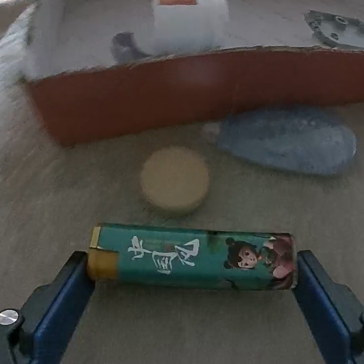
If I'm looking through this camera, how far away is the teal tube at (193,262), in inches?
4 inches

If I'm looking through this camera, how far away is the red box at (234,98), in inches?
6 inches

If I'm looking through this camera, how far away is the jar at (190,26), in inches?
6 inches

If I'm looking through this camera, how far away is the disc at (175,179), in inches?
5 inches

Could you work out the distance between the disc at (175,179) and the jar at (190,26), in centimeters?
9 centimeters

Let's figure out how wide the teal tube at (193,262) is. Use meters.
0.02 meters

